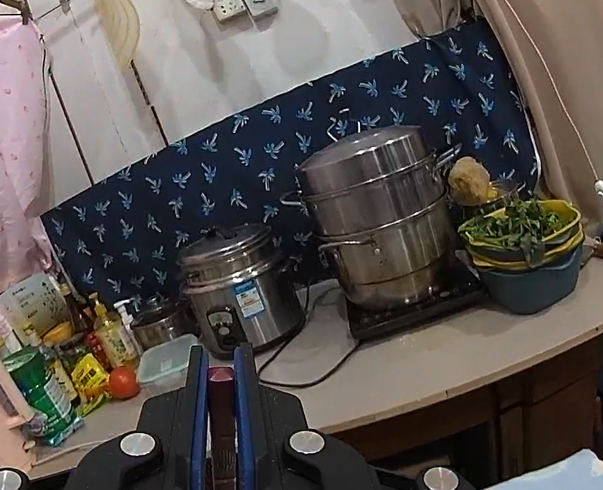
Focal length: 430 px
Q: How far back from the lens is the spot at [4, 3], in meters? Answer in JSON.
A: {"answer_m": 0.977}
Q: How far do you reckon the spot at [340, 66] is from the spot at [4, 3], in meters? Answer in JSON.
A: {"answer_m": 1.090}
Q: Would the spot at [106, 367] be more than 0.7 metres from the camera in this shot? Answer in JSON.
A: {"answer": true}
Q: The spot at [409, 285] and the spot at [340, 66]: which of them is farther from the lens? Answer in JSON.
A: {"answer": "spot at [340, 66]"}
